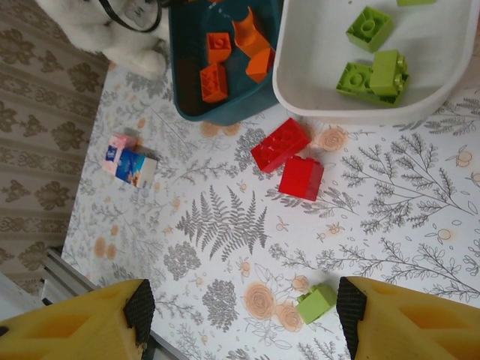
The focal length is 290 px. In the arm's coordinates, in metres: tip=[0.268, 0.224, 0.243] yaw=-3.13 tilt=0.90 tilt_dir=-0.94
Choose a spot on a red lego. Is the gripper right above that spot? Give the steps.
Red lego: at (289, 139)
Where the gripper would land: (387, 265)
Offset right in the image ≈ -0.081 m
Offset up in the image ≈ 0.139 m
Image right, in the arm's axes = (cos(yaw), sin(yaw)) = (cos(-3.13), sin(-3.13)) = (-1.000, -0.012)
Image up, in the arm's axes = (-sin(yaw), cos(yaw)) = (0.012, -1.000)
Move = offset right × image right + offset up × image up = -0.081 × (-1.000, -0.012) + 0.139 × (0.012, -1.000) = (0.083, -0.138) m
Target = tip + move = (0.268, 0.224) + (0.083, -0.138) = (0.351, 0.086) m
Distance to move = √(0.083² + (-0.138)²) = 0.161 m
Lined up (within 0.02 m)? 0.161 ≥ 0.02, so no
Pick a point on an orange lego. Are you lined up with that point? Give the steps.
Orange lego: at (212, 75)
Where the gripper would land: (387, 265)
Offset right in the image ≈ -0.188 m
Offset up in the image ≈ 0.260 m
Image right, in the arm's axes = (cos(yaw), sin(yaw)) = (cos(-3.13), sin(-3.13)) = (-1.000, -0.012)
Image up, in the arm's axes = (-sin(yaw), cos(yaw)) = (0.012, -1.000)
Move = offset right × image right + offset up × image up = -0.188 × (-1.000, -0.012) + 0.260 × (0.012, -1.000) = (0.191, -0.258) m
Target = tip + move = (0.268, 0.224) + (0.191, -0.258) = (0.459, -0.034) m
Distance to move = √(0.191² + (-0.258)²) = 0.321 m
Lined up (within 0.02 m)? 0.321 ≥ 0.02, so no
